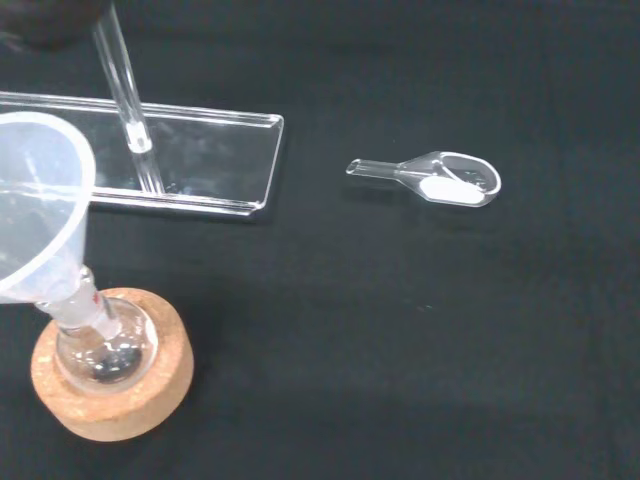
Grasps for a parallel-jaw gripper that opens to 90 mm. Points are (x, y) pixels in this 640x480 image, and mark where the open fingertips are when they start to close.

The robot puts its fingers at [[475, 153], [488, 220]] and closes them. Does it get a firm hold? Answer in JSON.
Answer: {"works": true}

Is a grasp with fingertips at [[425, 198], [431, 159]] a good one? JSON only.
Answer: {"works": true}

